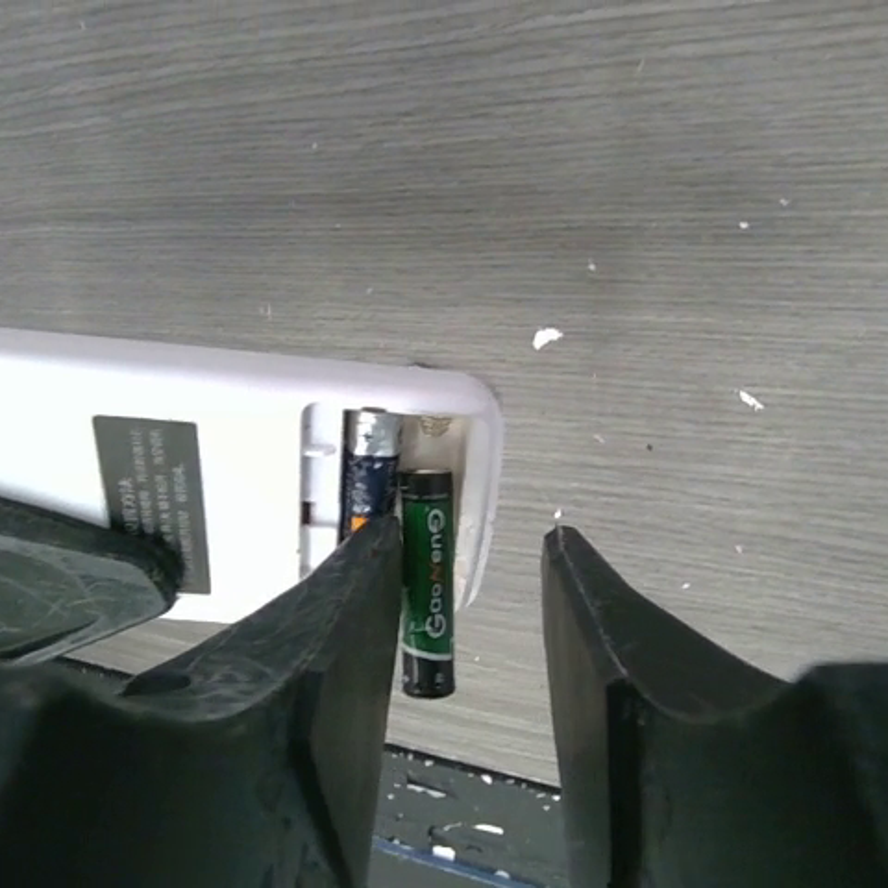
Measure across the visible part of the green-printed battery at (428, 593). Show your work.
Physical size ≈ 4.4 cm
Edges: (427, 470), (430, 698)
Size in pixels = √((430 - 427)² + (698 - 470)²) = 228 px
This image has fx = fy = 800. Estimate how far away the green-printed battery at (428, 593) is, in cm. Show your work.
Distance = focal length · physical size / size in pixels = 800 · 4.4 / 228 = 15.4 cm
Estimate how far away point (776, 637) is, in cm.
26.7
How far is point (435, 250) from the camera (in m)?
0.26
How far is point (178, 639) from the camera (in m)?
0.39
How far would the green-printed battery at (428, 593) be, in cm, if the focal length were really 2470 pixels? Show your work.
Distance = focal length · physical size / size in pixels = 2470 · 4.4 / 228 = 47.7 cm
